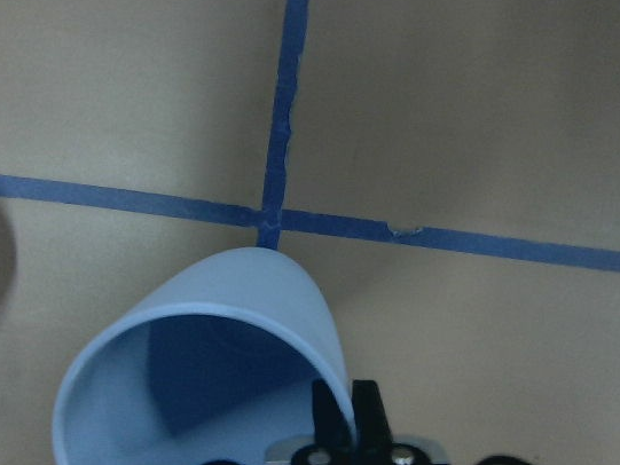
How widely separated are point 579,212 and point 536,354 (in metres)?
0.07

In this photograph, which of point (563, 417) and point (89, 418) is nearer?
point (89, 418)

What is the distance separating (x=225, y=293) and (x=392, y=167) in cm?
10.9

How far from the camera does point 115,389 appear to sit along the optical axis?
16.9 centimetres

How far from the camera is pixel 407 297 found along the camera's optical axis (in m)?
0.24

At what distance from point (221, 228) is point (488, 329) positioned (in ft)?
0.43

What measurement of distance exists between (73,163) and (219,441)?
131 mm

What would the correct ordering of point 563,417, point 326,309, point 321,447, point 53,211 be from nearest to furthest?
point 321,447
point 326,309
point 53,211
point 563,417

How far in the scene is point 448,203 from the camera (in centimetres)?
23.1

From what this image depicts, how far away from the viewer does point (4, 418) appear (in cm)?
26.1

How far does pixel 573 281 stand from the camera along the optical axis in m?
0.24

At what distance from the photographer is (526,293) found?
0.24m

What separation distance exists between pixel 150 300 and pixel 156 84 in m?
0.10

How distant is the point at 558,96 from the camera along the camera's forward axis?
0.22 meters

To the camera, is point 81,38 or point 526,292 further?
point 526,292

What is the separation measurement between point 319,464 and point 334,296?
13.1 cm

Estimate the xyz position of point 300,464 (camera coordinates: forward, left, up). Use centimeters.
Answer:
(11.2, 0.2, -4.9)

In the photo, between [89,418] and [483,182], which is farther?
[483,182]

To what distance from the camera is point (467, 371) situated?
0.826ft

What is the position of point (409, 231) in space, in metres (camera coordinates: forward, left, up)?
(0.234, -0.044, 0.000)

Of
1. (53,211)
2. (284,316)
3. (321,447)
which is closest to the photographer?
(321,447)

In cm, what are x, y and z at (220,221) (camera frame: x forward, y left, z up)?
(23.4, 4.0, 0.5)

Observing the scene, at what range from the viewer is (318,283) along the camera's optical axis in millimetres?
240
